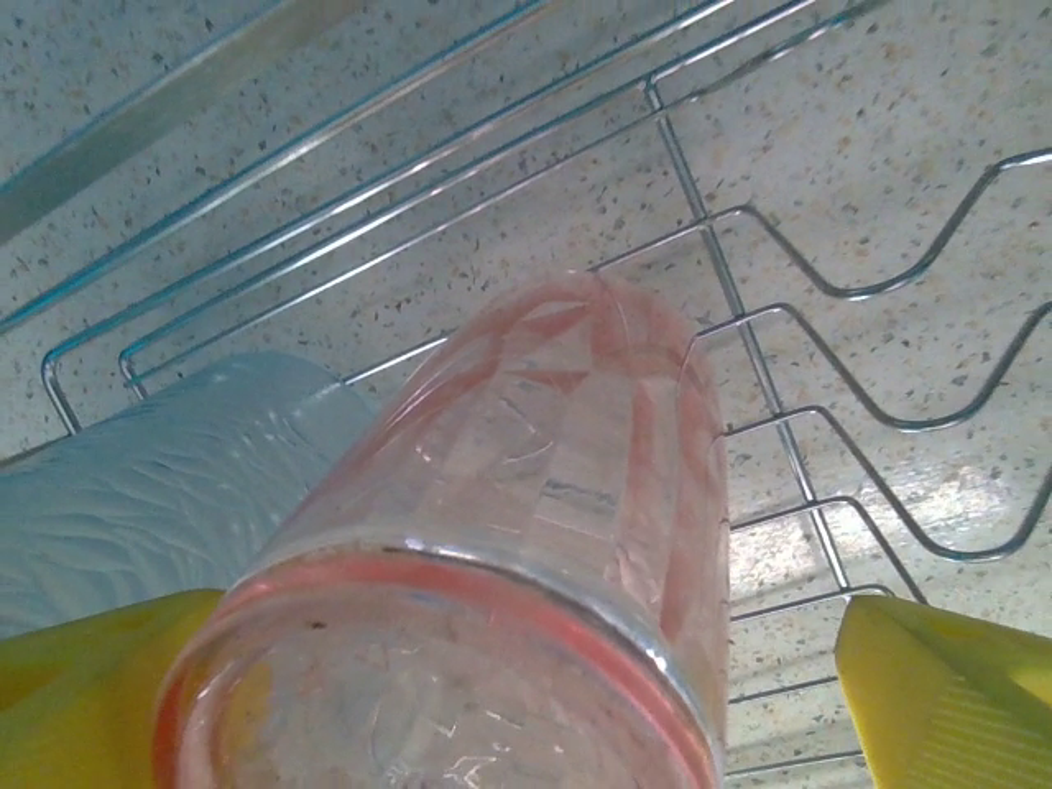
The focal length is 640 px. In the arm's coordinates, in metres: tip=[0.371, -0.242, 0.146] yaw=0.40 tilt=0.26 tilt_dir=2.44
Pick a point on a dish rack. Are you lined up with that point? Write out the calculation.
Dish rack: at (645, 81)
Spot straight below the gripper: (583, 402)
Error right in the picture: about 0.017 m
Error up in the picture: about 0.101 m
Picture right, in the arm's axes = (cos(yaw), sin(yaw)) = (cos(0.40), sin(0.40)) = (0.921, 0.389)
Picture up, in the arm's axes = (-sin(yaw), cos(yaw)) = (-0.389, 0.921)
Move = error right * picture right + error up * picture up = 0.017 * (0.921, 0.389) + 0.101 * (-0.389, 0.921) = (-0.024, 0.100) m
Goal = tip + move = (0.371, -0.242) + (-0.024, 0.100) = (0.347, -0.142) m
Length of the move = sqrt((-0.024)^2 + 0.100^2) = 0.103 m
Lined up (within 0.02 m)? 0.103 >= 0.02, so no
